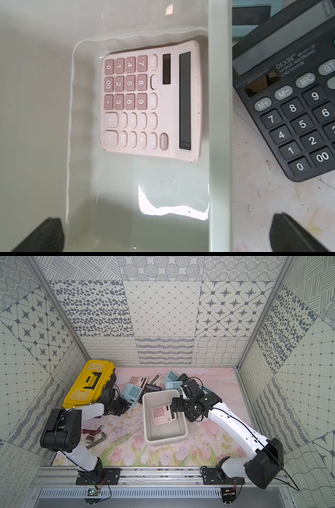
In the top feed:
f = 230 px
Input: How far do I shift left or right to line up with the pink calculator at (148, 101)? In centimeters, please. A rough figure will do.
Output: left: 2
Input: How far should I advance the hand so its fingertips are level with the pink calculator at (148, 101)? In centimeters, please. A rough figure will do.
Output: 18
